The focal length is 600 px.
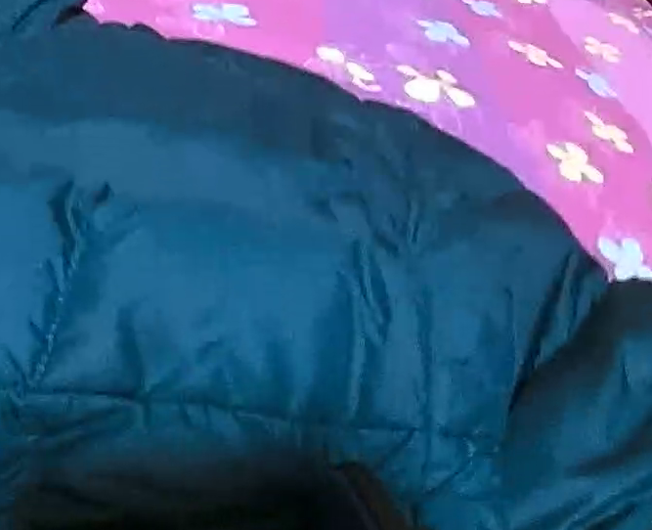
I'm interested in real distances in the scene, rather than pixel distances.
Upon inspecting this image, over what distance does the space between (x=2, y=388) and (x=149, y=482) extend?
3.3 centimetres

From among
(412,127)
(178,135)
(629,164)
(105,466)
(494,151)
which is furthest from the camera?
(629,164)

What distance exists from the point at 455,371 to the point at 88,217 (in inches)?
3.50

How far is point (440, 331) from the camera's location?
5.49 inches

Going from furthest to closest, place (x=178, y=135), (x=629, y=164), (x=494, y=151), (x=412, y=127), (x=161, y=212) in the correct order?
(x=629, y=164) → (x=494, y=151) → (x=412, y=127) → (x=178, y=135) → (x=161, y=212)

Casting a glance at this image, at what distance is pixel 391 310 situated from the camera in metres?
0.134

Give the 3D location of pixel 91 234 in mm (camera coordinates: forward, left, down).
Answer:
(117, 48, -7)

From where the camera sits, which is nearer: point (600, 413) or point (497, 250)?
point (600, 413)

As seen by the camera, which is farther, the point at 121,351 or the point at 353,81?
the point at 353,81

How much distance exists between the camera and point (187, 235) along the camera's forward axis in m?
0.123

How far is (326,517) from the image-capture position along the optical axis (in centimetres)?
10.6

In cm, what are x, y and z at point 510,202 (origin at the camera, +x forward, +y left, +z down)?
(20.0, -6.5, -2.1)

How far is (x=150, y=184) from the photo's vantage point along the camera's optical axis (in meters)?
0.158

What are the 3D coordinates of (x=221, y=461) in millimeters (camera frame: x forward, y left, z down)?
(106, 18, 36)

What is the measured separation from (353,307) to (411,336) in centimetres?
1.6

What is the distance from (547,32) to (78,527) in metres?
0.508

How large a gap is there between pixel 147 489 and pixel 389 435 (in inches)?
2.04

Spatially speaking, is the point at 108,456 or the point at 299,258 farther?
the point at 299,258

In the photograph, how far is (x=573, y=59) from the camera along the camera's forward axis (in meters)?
0.438

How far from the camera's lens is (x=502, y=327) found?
153 mm

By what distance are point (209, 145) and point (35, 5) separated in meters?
0.105

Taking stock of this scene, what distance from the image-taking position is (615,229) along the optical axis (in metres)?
0.275

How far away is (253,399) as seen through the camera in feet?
0.371
